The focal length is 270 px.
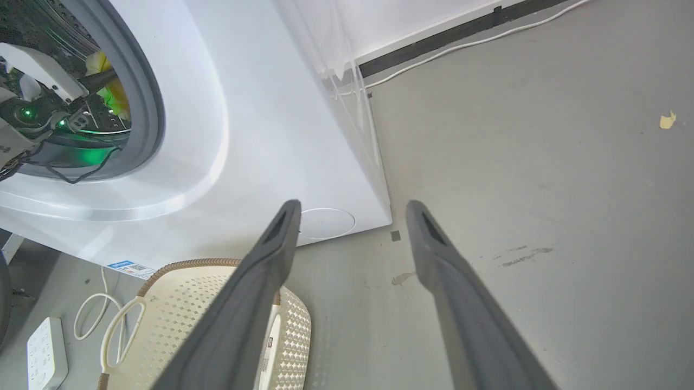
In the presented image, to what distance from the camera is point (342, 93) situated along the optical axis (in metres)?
0.349

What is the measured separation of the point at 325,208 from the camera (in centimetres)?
42.4

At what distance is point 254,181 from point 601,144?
23.12 inches

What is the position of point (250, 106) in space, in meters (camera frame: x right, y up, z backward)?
(-0.094, 0.086, -0.264)

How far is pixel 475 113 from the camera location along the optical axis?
592mm

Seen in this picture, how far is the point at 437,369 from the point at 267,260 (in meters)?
0.403

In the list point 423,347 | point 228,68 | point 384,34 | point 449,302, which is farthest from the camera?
point 384,34

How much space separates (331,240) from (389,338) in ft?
0.702

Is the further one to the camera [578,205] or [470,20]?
[470,20]

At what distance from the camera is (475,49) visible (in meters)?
0.697

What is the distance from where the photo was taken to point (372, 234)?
20.77 inches

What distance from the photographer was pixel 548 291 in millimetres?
371

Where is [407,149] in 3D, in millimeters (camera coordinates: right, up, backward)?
(147, 98, -613)

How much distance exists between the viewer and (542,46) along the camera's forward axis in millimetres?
615

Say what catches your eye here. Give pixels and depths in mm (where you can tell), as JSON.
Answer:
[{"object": "white cable", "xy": [460, 46]}, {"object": "power strip", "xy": [46, 352]}, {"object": "grey gasket", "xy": [149, 81], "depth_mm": 259}]

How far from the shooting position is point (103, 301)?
727mm

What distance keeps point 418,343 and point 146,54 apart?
1.605ft

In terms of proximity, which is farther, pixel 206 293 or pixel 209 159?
pixel 206 293
